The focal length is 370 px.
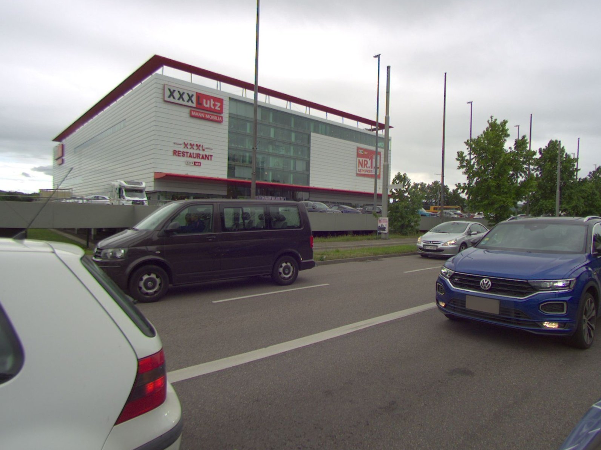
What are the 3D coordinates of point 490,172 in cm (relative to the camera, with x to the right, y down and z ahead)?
(1744, -459, 3423)

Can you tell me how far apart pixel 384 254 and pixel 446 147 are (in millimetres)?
15683

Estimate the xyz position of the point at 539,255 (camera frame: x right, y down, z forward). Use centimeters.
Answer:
(305, 38, 478)

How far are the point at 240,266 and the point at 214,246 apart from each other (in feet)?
2.44

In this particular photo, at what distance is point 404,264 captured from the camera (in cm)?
1211

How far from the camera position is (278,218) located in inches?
358

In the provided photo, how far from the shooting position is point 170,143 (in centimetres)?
7231

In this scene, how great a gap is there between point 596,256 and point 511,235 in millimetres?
1862

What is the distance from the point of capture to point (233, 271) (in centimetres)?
788

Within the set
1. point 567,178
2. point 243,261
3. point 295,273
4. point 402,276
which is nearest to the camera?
point 243,261

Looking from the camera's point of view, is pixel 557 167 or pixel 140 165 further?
pixel 140 165

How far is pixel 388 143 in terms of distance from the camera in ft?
71.0

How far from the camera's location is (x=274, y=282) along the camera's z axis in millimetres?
8913

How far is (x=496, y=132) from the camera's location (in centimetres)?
3395

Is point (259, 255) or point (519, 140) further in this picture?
point (519, 140)

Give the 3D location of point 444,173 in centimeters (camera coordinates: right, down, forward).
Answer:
(1028, -352, 2666)

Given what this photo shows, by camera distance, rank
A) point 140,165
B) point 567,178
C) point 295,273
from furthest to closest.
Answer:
1. point 140,165
2. point 567,178
3. point 295,273

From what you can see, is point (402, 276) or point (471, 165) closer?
point (402, 276)

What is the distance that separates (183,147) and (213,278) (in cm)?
7153

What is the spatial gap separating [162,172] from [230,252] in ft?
210

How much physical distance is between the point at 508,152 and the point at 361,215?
15104 mm

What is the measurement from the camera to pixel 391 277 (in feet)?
31.8

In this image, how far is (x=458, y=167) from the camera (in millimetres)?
34959
